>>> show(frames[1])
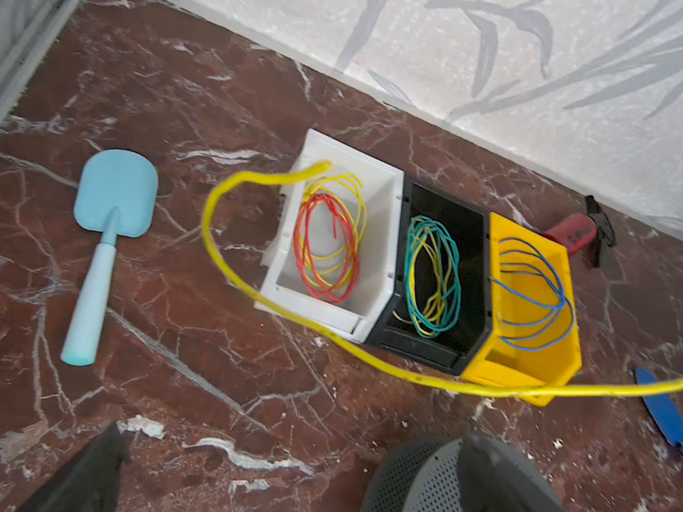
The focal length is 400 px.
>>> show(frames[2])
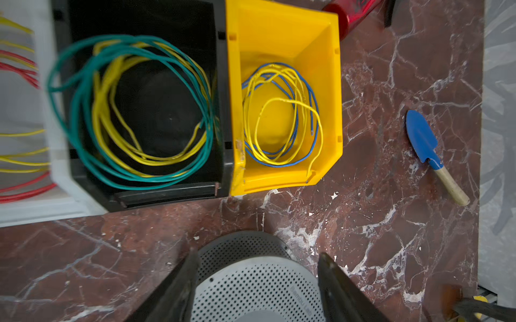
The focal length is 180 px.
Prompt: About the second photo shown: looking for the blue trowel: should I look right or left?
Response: right

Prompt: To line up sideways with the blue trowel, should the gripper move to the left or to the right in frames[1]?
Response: left

